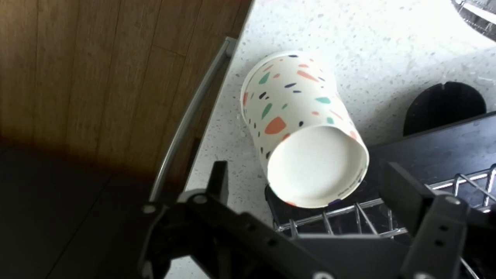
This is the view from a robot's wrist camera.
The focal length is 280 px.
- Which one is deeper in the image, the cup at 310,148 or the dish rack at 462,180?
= dish rack
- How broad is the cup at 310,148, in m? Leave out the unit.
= 0.062
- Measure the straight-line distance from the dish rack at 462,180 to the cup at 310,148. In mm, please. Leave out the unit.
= 134
